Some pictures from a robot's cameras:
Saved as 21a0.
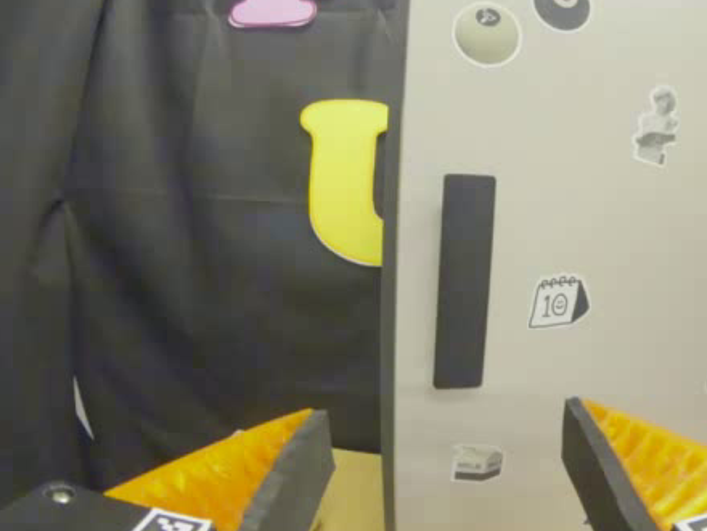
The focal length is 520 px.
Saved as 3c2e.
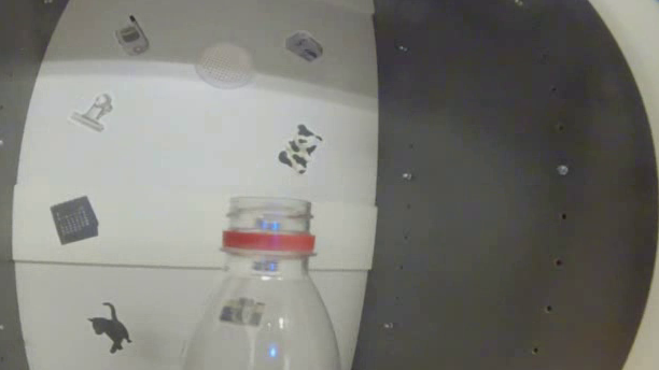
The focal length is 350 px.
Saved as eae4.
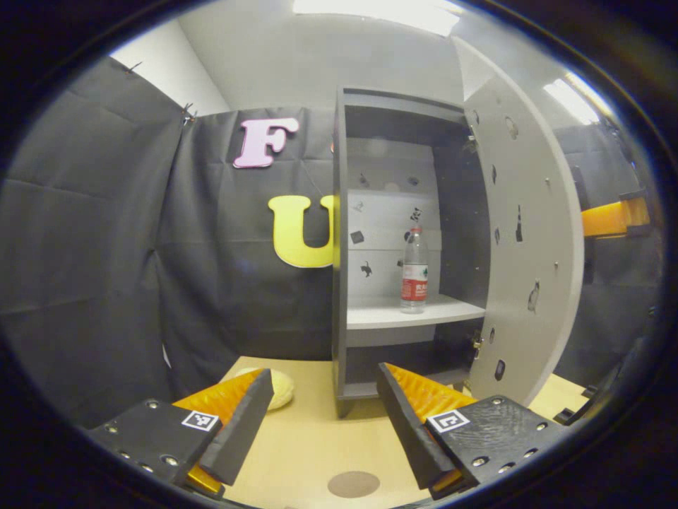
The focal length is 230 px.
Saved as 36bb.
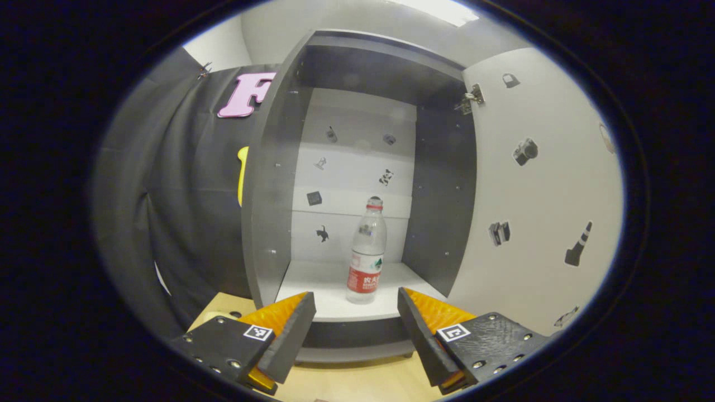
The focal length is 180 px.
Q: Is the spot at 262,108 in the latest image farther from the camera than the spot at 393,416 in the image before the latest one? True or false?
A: true
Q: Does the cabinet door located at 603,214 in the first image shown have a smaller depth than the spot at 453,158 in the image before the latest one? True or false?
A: true
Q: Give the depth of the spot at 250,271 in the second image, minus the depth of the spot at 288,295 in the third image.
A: -70.3 centimeters
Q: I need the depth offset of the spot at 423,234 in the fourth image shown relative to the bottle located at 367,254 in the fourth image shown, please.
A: 15.8 centimeters
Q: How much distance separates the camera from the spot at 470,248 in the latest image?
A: 27.8 centimeters
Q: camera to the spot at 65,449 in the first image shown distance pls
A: 88.2 centimeters
